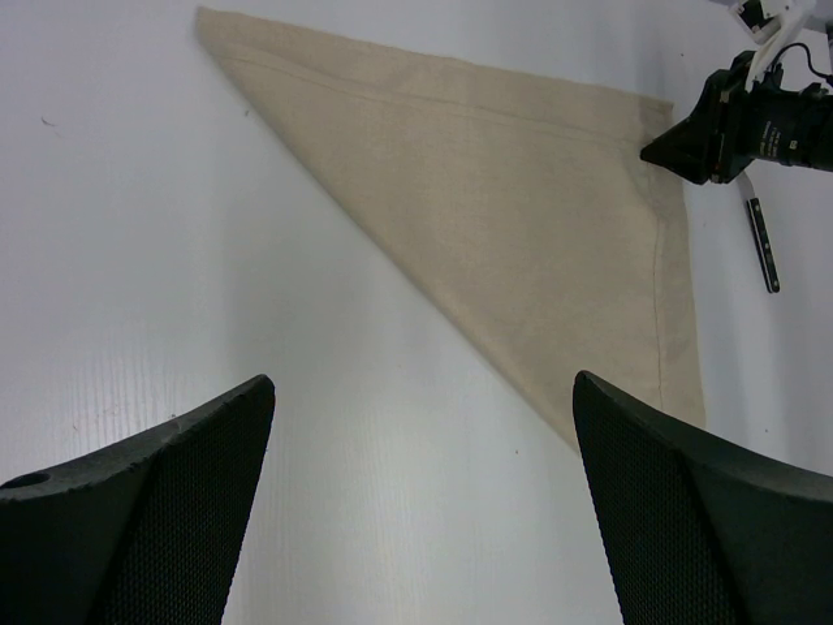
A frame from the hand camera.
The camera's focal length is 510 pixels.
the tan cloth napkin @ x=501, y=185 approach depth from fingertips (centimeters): 31.1
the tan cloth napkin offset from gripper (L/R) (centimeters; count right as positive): +7.4
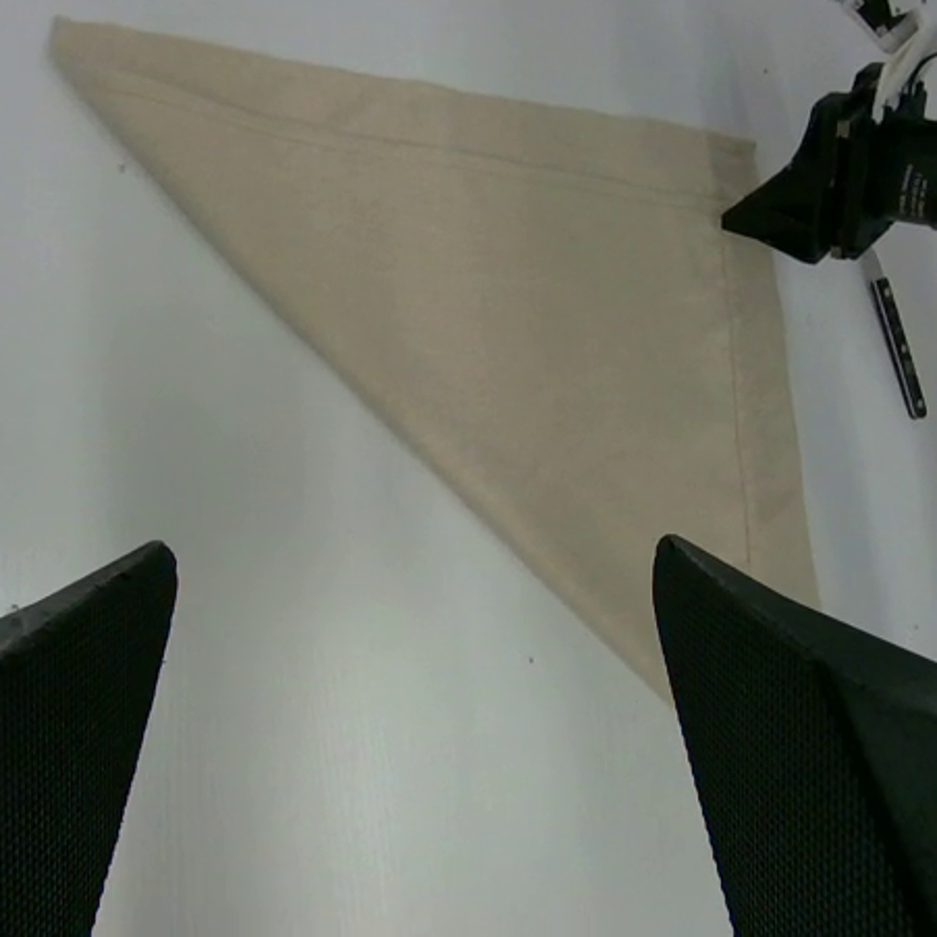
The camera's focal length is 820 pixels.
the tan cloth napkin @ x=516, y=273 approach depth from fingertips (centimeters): 33.1
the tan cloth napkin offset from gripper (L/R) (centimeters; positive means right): +6.6
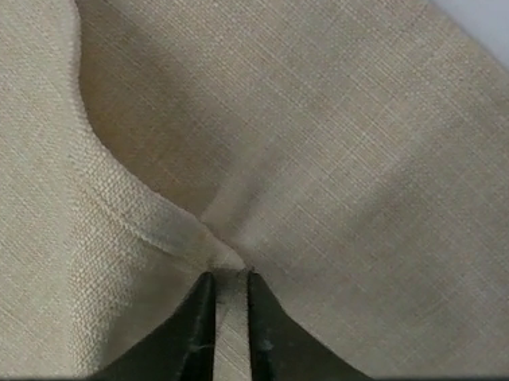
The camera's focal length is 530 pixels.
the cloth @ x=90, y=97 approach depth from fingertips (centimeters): 3.8
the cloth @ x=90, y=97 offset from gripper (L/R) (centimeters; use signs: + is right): -3.8
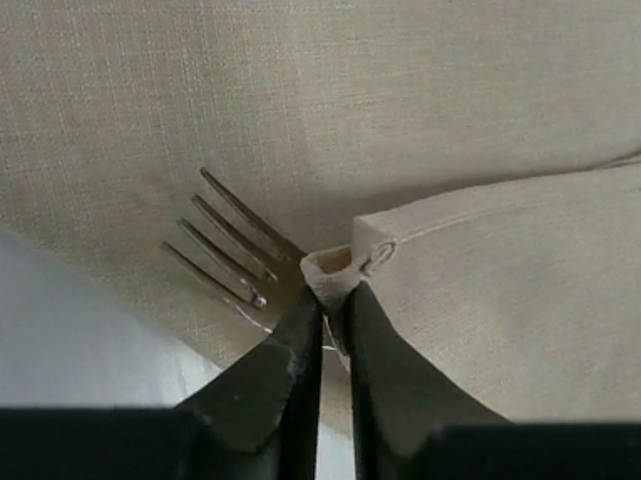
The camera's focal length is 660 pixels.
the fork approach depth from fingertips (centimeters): 1.9
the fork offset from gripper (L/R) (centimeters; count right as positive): -1.9
